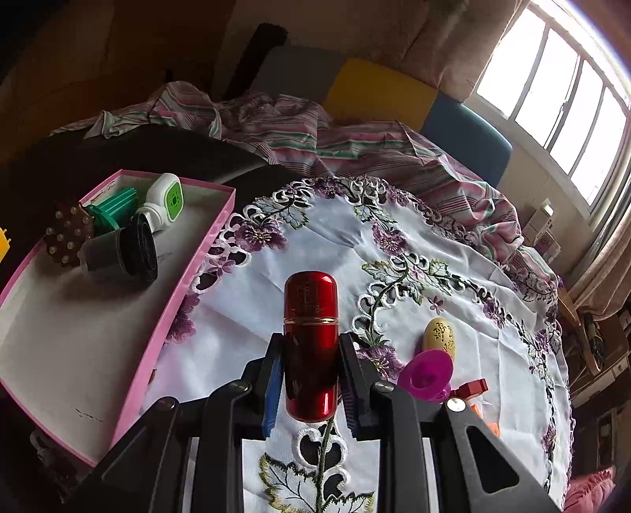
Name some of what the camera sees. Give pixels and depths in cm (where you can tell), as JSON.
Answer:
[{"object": "striped blanket", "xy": [316, 138], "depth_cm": 58.1}, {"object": "magenta funnel", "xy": [426, 373], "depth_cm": 19.0}, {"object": "red capsule-shaped case", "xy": [312, 339], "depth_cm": 10.4}, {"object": "embroidered tablecloth", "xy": [245, 316], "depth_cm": 19.6}, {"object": "window", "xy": [560, 95]}, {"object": "tray", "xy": [174, 312], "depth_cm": 15.8}]

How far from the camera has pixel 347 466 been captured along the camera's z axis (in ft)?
0.45

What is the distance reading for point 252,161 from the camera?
417 millimetres

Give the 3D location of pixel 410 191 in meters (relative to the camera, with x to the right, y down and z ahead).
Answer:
(0.231, -0.194, 0.502)

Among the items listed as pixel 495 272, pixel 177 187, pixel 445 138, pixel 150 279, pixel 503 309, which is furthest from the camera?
pixel 445 138

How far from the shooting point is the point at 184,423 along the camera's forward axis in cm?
6.1

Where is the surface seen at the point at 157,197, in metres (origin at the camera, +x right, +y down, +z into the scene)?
(-0.146, -0.074, 0.190)

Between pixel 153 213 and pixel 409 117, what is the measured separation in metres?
0.87

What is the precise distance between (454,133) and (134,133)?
1002 millimetres

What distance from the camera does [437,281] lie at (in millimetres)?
331

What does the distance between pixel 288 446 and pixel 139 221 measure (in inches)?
7.86

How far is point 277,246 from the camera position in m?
0.27

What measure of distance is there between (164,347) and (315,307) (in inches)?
4.93

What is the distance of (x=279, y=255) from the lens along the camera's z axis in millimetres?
261

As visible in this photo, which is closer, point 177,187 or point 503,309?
point 177,187

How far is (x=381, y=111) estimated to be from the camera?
702mm

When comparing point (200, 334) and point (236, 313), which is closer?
point (200, 334)

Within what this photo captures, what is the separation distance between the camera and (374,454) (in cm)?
14.9
